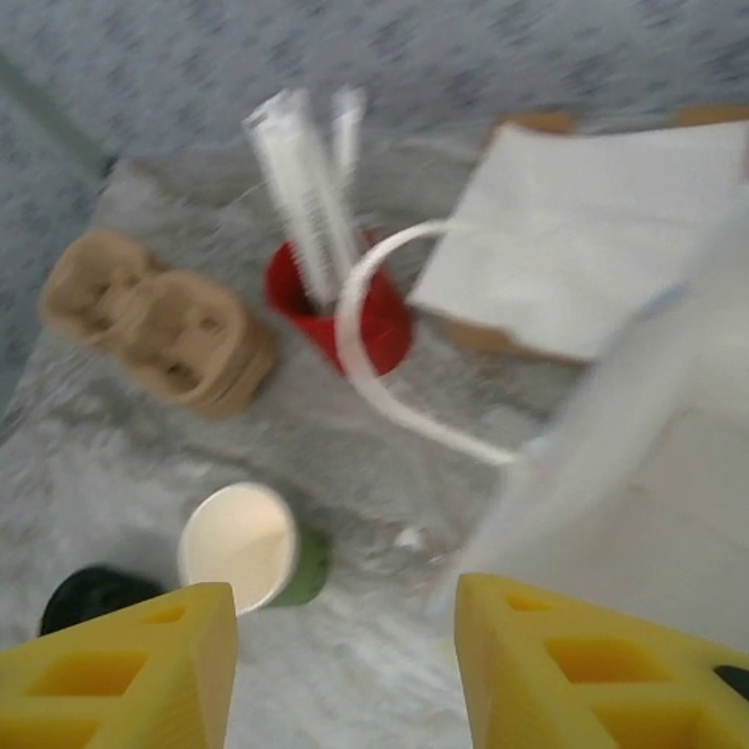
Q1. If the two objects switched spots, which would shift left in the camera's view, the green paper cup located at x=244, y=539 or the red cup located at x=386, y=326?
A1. The red cup

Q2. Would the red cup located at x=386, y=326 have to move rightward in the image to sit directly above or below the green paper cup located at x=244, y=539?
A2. No

